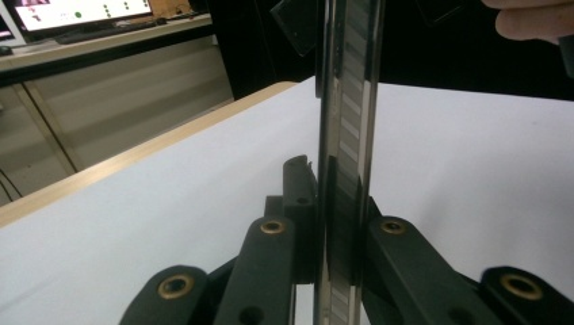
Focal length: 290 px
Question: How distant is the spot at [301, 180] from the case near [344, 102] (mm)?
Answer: Estimated: 36 mm.

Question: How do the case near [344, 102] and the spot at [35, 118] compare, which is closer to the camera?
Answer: The case near [344, 102] is closer to the camera.

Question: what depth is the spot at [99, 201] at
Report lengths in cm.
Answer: It's roughly 32.8 cm from the lens.

